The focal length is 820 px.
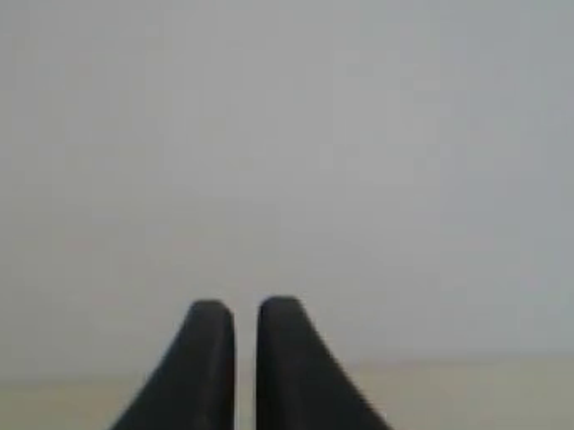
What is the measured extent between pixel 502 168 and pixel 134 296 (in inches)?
11.30

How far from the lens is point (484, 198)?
2.015ft

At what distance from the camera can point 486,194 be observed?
0.61 m

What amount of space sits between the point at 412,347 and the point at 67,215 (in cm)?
28.1

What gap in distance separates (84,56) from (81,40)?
10 millimetres

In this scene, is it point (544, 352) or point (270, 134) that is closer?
point (270, 134)

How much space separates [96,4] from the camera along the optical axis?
0.54 m

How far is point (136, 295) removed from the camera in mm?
621

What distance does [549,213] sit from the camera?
62.3cm

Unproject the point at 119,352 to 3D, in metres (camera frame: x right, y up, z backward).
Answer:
(-0.128, -0.104, -0.638)

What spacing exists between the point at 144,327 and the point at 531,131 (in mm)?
319

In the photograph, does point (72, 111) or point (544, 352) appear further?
point (544, 352)

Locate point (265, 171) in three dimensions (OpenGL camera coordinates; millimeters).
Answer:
(-16, 31, -591)

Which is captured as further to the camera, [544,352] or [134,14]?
[544,352]

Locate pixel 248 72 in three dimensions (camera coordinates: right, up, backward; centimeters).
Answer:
(-2.7, 9.9, -56.4)

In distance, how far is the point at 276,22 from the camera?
55.3cm

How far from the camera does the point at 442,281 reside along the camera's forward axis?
637 millimetres

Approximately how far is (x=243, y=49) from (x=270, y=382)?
1.581ft

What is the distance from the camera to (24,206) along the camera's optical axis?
58.6 centimetres

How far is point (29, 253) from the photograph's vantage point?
23.65 inches

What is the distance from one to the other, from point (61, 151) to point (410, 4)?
0.26 metres
